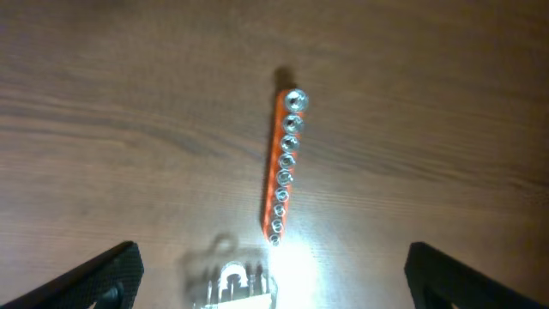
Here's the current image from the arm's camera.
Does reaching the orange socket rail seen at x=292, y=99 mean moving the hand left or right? Right.
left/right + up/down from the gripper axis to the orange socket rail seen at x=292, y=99 0.6 inches to the right and 0.9 inches up.
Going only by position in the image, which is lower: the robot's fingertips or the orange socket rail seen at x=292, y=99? The robot's fingertips.
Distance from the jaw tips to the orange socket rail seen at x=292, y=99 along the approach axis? Roughly 5.2 inches.
